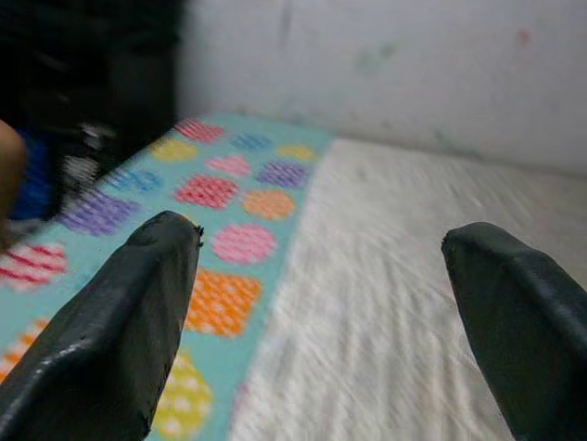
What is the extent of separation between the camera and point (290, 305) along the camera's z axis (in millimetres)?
613

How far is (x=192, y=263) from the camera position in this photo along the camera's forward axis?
96 millimetres

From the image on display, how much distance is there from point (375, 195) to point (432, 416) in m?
0.59

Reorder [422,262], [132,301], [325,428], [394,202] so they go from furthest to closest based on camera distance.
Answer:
[394,202]
[422,262]
[325,428]
[132,301]

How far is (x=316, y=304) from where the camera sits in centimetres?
62.2

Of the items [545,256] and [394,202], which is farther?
[394,202]

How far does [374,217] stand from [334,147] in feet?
1.38

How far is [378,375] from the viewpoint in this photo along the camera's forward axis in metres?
0.52

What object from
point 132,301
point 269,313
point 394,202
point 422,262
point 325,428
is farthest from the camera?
point 394,202

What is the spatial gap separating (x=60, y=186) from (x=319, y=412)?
3.442 ft

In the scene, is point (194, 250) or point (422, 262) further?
point (422, 262)

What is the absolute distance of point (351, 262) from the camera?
72.5cm

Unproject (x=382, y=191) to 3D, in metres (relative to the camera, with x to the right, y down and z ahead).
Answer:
(0.235, -0.075, 0.991)

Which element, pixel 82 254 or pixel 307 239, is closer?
pixel 82 254

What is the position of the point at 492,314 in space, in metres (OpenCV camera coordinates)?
(0.043, 0.020, 0.081)

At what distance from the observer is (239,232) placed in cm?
77.6

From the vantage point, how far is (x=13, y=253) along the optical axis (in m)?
0.66

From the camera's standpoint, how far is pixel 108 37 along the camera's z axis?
956 millimetres

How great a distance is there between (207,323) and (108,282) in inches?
20.90

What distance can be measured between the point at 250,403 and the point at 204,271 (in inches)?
10.38

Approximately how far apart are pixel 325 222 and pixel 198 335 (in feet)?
1.29

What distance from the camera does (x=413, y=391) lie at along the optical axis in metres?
0.50

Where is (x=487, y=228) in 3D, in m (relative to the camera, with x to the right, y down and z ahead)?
(0.049, 0.002, 0.094)
